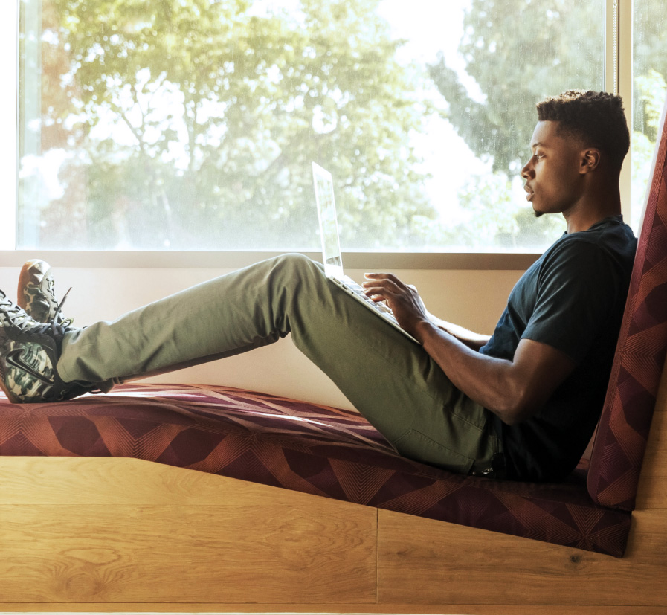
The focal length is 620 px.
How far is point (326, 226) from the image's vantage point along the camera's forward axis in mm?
1365

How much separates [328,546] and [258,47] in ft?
5.28

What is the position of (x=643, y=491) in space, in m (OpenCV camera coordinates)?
(0.46, 0.27, 0.92)

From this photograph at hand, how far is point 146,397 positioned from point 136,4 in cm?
144

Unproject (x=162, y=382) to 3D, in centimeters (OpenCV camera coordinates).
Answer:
(-53, 23, 193)

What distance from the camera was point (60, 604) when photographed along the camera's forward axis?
36.7 inches

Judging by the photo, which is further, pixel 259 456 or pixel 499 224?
pixel 499 224

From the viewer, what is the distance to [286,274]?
3.63 ft

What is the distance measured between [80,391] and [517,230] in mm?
1430

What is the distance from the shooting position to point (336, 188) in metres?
2.02

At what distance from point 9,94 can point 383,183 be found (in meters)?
1.24

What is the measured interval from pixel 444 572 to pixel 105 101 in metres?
1.76

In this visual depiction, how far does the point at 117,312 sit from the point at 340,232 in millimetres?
742

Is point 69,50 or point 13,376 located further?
point 69,50

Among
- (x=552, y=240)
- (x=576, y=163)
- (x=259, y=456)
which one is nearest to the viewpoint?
(x=259, y=456)

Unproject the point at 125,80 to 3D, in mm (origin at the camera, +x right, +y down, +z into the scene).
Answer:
(-671, -731, 2004)

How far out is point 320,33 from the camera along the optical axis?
78.7 inches

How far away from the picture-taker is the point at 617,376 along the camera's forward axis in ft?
2.99

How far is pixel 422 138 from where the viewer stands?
2.01m

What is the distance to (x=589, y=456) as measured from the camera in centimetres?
176

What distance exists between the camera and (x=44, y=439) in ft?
3.12

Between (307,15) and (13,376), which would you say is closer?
(13,376)

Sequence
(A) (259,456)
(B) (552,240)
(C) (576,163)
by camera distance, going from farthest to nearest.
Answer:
(B) (552,240)
(C) (576,163)
(A) (259,456)
